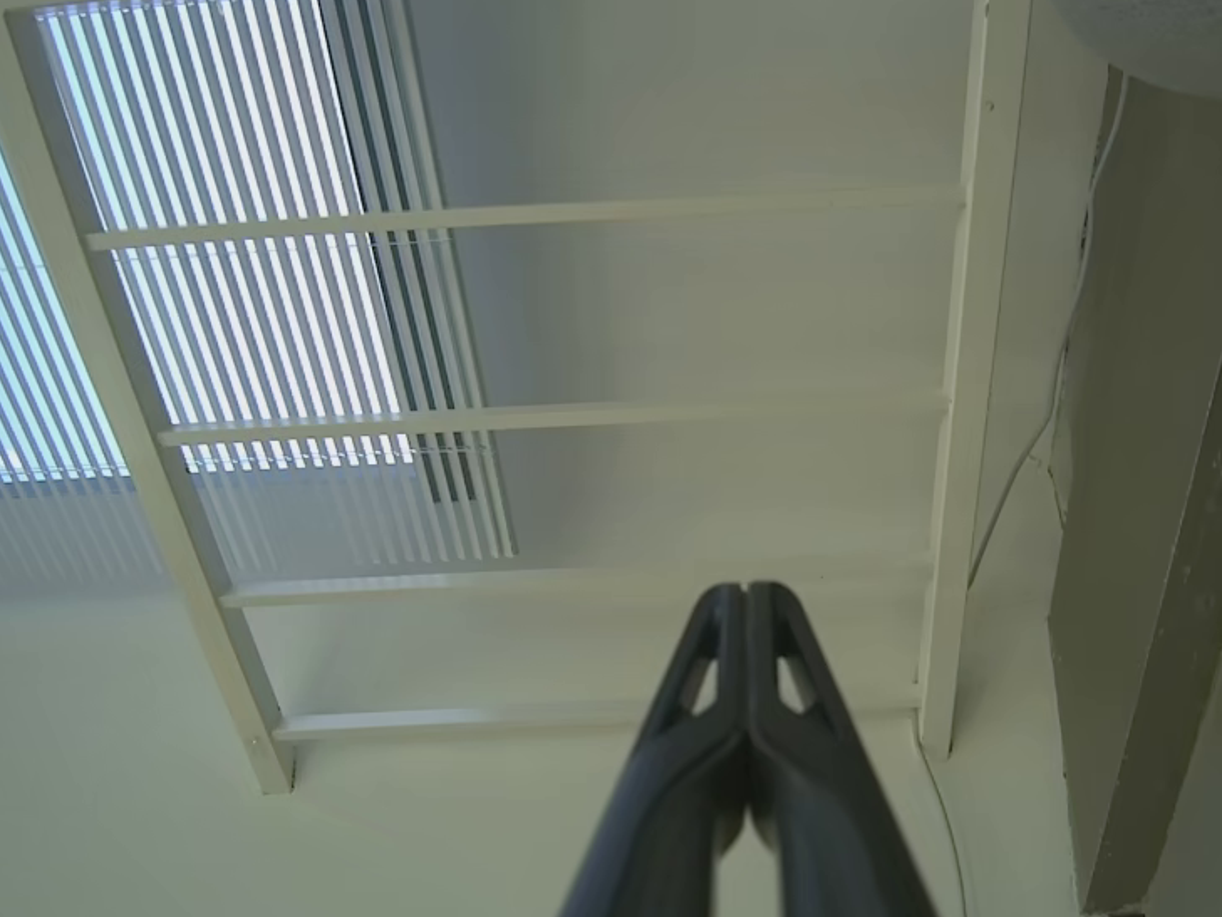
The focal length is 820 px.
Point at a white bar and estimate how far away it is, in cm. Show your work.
Position in the image: (850, 203)
Opposite edges: (86, 239), (963, 194)
Apparent size = √((963 − 86)² + (239 − 194)²) = 878 px
True size ≈ 84.4 cm
Depth = focal length × true size / apparent size = 820 × 84.4 / 878 = 78.8 cm
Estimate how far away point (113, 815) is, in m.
1.060
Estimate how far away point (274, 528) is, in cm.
105.1
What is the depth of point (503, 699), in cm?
108.6
